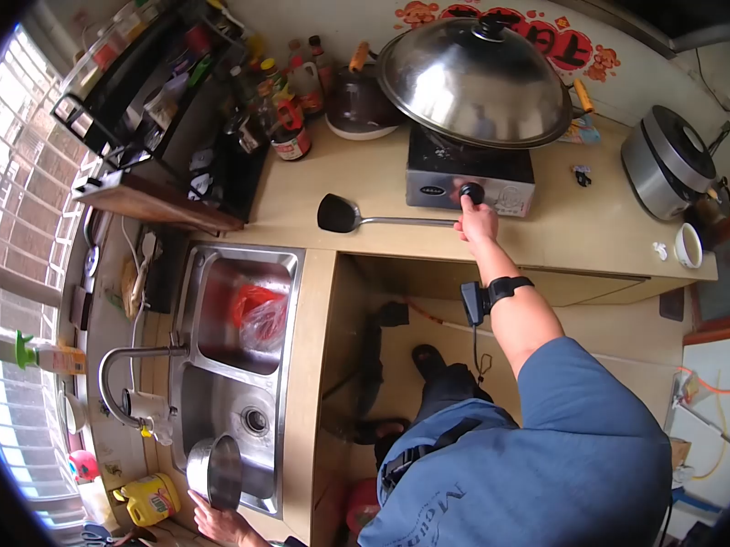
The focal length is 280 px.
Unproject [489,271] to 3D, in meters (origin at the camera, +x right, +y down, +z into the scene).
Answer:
(0.203, -0.002, 0.429)

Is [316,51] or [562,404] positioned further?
[316,51]

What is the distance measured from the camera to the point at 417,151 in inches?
21.97

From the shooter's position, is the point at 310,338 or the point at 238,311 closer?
the point at 310,338

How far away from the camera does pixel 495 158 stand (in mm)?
543

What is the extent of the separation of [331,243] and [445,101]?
40.1 centimetres

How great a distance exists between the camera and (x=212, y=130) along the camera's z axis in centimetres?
66.3

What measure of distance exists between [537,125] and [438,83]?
21.8 cm

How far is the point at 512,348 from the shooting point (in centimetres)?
34.7

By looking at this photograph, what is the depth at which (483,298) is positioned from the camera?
0.41 meters

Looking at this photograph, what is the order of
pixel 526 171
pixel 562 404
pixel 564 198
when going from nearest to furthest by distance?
pixel 562 404
pixel 526 171
pixel 564 198

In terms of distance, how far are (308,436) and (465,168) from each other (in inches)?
26.85

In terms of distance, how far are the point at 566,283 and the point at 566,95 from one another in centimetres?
54.4

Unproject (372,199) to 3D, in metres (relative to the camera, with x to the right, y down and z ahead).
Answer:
(0.017, -0.179, 0.660)

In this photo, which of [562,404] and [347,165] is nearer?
[562,404]

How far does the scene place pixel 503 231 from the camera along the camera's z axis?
60.2 centimetres

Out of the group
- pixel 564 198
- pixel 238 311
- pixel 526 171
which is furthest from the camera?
pixel 238 311

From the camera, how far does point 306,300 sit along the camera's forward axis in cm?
62.2

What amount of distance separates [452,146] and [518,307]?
384mm

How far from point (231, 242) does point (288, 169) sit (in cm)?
25.5

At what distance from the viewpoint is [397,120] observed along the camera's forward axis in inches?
24.82

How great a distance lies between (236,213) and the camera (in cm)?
67.4

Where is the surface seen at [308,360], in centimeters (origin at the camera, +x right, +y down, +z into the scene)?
(-12.5, 19.2, 59.0)
